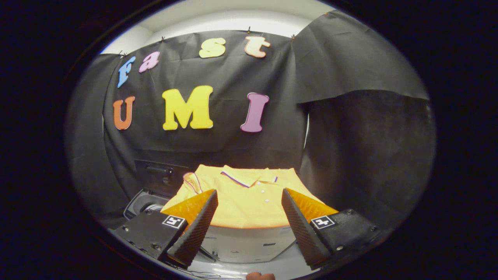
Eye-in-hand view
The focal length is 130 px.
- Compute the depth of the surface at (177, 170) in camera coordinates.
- 482 millimetres or so.
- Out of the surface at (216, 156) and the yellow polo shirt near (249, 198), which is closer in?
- That's the yellow polo shirt near (249, 198).
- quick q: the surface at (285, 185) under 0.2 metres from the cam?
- nope
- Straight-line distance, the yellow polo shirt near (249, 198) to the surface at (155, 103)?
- It comes to 897 millimetres.
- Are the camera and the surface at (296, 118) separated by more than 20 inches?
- yep
